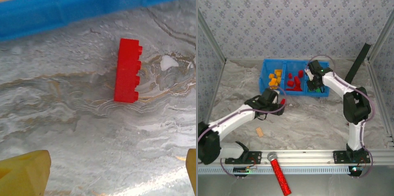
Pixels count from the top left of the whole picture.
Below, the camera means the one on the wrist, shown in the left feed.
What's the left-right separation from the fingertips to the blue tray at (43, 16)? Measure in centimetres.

left: 6.7 centimetres

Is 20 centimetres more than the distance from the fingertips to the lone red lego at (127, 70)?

yes

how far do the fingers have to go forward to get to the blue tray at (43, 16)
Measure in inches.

3.6 inches

